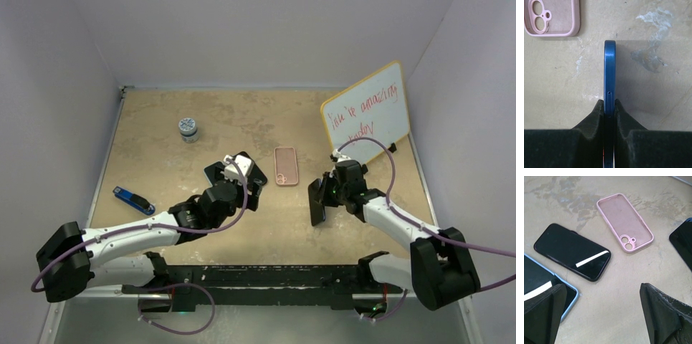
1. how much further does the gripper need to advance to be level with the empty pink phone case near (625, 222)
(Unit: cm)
21.9 centimetres.
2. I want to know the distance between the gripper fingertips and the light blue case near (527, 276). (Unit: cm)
19.9 centimetres.
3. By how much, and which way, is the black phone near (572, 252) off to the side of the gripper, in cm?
Left: 7.2 centimetres.
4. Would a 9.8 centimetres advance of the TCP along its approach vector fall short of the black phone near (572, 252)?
Yes.
